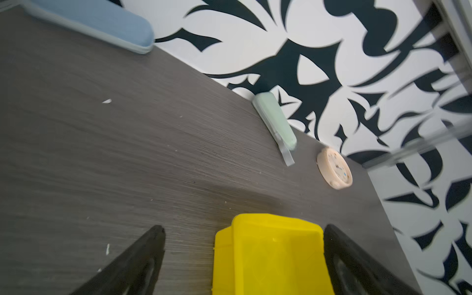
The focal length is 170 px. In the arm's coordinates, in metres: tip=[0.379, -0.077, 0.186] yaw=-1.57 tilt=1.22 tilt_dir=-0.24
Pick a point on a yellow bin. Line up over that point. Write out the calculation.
Yellow bin: pixel (269, 252)
Spot straight below the gripper: (163, 265)
Error right in the picture ≈ 0.175 m
Error up in the picture ≈ 0.023 m
Picture right, in the arm's axes = (cos(yaw), sin(yaw)) = (cos(-1.57), sin(-1.57)) = (0.001, -1.000)
Picture up, in the arm's axes = (-sin(yaw), cos(yaw)) = (1.000, 0.001)
Move = error right * picture right + error up * picture up = 0.175 * (0.001, -1.000) + 0.023 * (1.000, 0.001) = (0.023, -0.175) m
Goal = tip + move = (0.379, -0.077) + (0.023, -0.175) = (0.402, -0.252) m
Distance to move = sqrt(0.023^2 + (-0.175)^2) = 0.177 m
Lined up before the move (within 0.02 m)? 0.177 >= 0.02, so no
